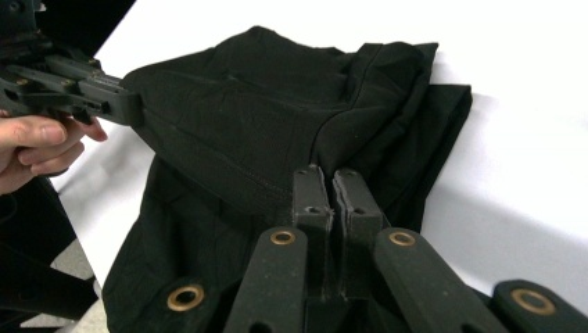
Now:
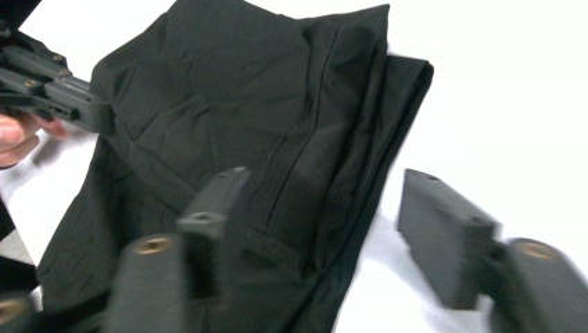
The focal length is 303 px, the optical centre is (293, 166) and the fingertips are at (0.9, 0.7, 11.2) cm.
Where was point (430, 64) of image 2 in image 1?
[471, 92]
